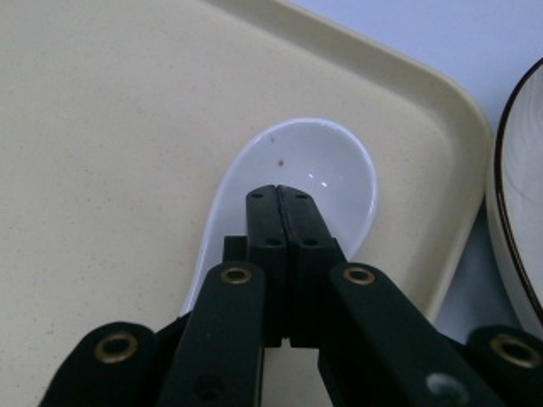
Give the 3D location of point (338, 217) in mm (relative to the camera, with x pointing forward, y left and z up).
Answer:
(111, -20, -4)

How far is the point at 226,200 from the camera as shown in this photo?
0.12m

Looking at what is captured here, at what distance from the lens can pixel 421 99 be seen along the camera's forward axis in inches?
5.84

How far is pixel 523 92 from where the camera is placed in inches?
4.78

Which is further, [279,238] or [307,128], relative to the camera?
[307,128]

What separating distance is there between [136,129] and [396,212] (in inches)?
3.78

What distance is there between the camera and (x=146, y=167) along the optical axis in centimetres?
12.5

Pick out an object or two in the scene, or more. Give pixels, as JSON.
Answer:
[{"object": "white spoon", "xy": [301, 182]}]

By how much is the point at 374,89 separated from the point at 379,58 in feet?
0.04

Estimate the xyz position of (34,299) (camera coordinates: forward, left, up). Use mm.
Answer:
(101, 68, -28)

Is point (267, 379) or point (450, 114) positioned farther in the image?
point (450, 114)

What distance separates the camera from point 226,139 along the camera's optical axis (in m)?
0.13

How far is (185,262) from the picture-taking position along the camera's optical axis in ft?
0.37

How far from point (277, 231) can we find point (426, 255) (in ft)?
0.20

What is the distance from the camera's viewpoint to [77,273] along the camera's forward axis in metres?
0.11

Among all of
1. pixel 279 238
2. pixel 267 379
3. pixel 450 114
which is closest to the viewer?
pixel 279 238

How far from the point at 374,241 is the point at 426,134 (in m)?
0.05

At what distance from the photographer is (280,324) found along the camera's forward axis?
0.07 metres
